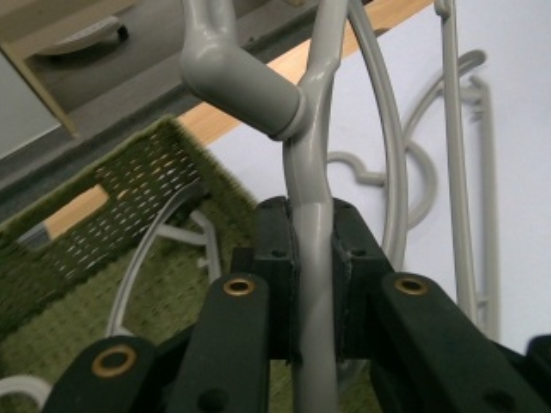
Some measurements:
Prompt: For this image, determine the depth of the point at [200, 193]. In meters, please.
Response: around 0.397 m

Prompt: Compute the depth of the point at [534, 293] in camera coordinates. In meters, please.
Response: around 0.324 m

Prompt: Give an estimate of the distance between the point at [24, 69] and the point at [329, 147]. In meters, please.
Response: around 1.180 m

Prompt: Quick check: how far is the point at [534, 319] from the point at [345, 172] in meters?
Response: around 0.214 m

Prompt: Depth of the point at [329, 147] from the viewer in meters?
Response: around 0.437 m

